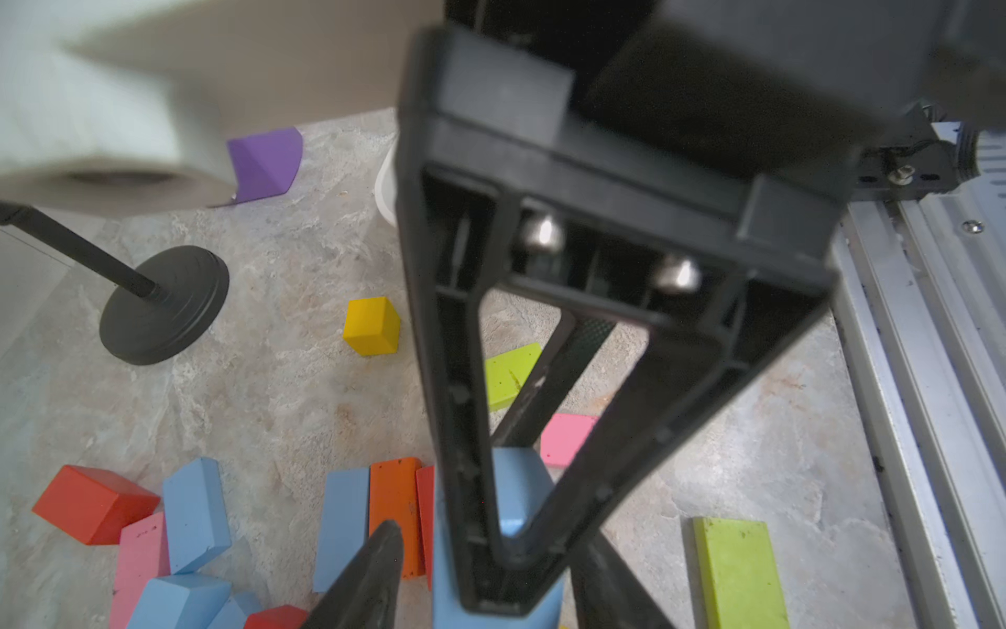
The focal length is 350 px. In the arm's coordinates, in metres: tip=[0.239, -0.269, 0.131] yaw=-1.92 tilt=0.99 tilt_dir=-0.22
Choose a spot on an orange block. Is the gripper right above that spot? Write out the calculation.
Orange block: pixel (393, 475)
Going straight down, the gripper lands at: (531, 534)
Gap right in the image ≈ -0.079 m
Gap up in the image ≈ 0.030 m
Image right, in the arm's axes = (cos(yaw), sin(yaw)) = (cos(-1.92), sin(-1.92)) = (-0.342, -0.940)
Image up, in the arm's axes = (-sin(yaw), cos(yaw)) = (0.940, -0.342)
Move = gap right · image right + gap up · image up = -0.079 · (-0.342, -0.940) + 0.030 · (0.940, -0.342) = (0.055, 0.064) m
New position = tip + move = (0.239, -0.269) + (0.055, 0.064) = (0.294, -0.205) m
Length of the move = √(0.055² + 0.064²) = 0.084 m
Lined up (within 0.02 m)? 0.084 ≥ 0.02, so no
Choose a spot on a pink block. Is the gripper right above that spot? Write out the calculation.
Pink block: pixel (144, 564)
Going straight down, the gripper lands at: (531, 534)
Gap right in the image ≈ -0.235 m
Gap up in the image ≈ -0.013 m
Image right, in the arm's axes = (cos(yaw), sin(yaw)) = (cos(-1.92), sin(-1.92)) = (-0.342, -0.940)
Image up, in the arm's axes = (-sin(yaw), cos(yaw)) = (0.940, -0.342)
Move = gap right · image right + gap up · image up = -0.235 · (-0.342, -0.940) + (-0.013) · (0.940, -0.342) = (0.068, 0.225) m
New position = tip + move = (0.239, -0.269) + (0.068, 0.225) = (0.307, -0.044) m
Length of the move = √(0.068² + 0.225²) = 0.235 m
Lined up (within 0.02 m)? 0.235 ≥ 0.02, so no
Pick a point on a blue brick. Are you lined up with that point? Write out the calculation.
Blue brick: pixel (194, 492)
Going straight down, the gripper lands at: (531, 534)
Gap right in the image ≈ -0.215 m
Gap up in the image ≈ 0.025 m
Image right, in the arm's axes = (cos(yaw), sin(yaw)) = (cos(-1.92), sin(-1.92)) = (-0.342, -0.940)
Image up, in the arm's axes = (-sin(yaw), cos(yaw)) = (0.940, -0.342)
Move = gap right · image right + gap up · image up = -0.215 · (-0.342, -0.940) + 0.025 · (0.940, -0.342) = (0.097, 0.194) m
New position = tip + move = (0.239, -0.269) + (0.097, 0.194) = (0.336, -0.075) m
Length of the move = √(0.097² + 0.194²) = 0.217 m
Lined up (within 0.02 m)? 0.217 ≥ 0.02, so no
